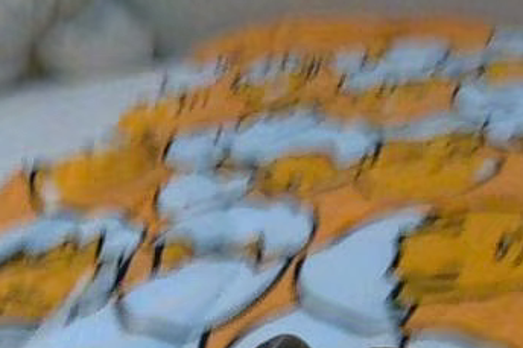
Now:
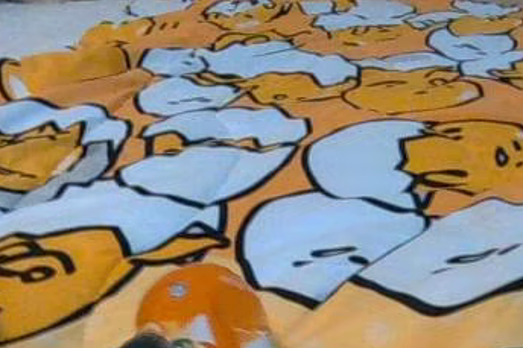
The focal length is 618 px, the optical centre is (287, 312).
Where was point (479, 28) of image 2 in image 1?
[511, 75]
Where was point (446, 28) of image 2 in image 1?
[476, 79]
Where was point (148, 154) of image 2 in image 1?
[153, 271]
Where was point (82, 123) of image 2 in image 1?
[100, 239]
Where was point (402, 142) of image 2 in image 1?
[398, 242]
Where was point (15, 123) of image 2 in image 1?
[39, 244]
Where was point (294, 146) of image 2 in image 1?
[292, 256]
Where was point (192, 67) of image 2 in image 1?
[213, 158]
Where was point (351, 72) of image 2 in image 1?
[369, 149]
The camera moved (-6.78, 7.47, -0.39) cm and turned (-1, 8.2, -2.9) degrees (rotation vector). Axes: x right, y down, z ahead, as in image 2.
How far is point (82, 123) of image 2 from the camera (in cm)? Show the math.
In image 1: (100, 239)
Lens distortion: small
With the camera's turn undone = (100, 239) rotated by (1, -8.2, 2.9) degrees = (2, 211)
Shift in y = 211 - 123 = 88 px
Pixels from centre = 211 - 312 = -101 px
Depth = (focal length * move down - pixels from centre * move ahead) / shift = (618 * 7.47 - (-101) * (-0.39)) / 88 = (4616.46 - 39.39) / 88 = 4577.07 / 88 = 52.0 cm
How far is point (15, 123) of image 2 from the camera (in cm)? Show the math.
In image 1: (39, 244)
Lens distortion: small
With the camera's turn undone = (39, 244) rotated by (1, -8.2, 2.9) degrees = (-67, 212)
Shift in y = 212 - 123 = 89 px
Pixels from centre = 212 - 312 = -100 px
Depth = (focal length * move down - pixels from centre * move ahead) / shift = (618 * 7.47 - (-100) * (-0.39)) / 89 = (4616.46 - 39) / 89 = 4577.46 / 89 = 51.4 cm
